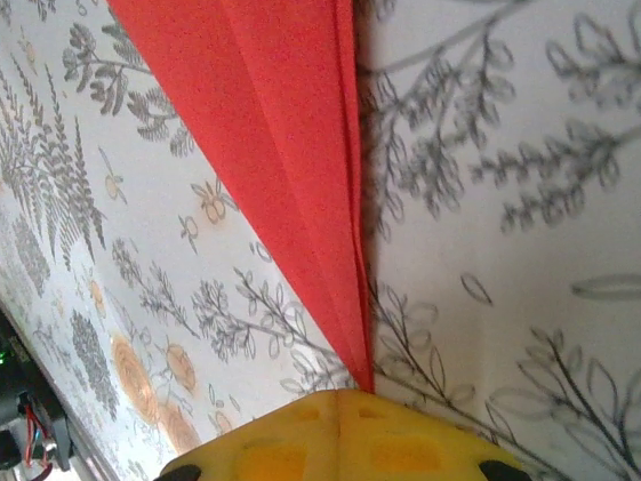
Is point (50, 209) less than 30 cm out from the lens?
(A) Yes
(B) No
A
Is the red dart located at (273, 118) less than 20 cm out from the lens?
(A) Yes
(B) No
A
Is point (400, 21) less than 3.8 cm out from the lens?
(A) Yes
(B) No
B
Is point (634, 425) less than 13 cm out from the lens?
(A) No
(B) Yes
B
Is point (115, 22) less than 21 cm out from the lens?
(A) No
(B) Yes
B
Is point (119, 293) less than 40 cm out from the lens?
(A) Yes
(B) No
A
